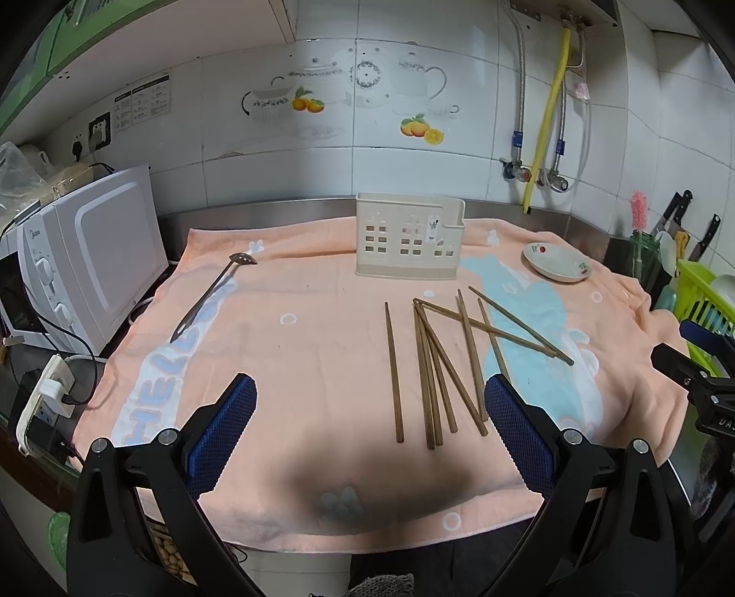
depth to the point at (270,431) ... 248 mm
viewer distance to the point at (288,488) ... 200 mm
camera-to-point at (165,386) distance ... 273 mm
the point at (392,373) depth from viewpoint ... 325 mm
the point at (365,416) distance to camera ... 274 mm
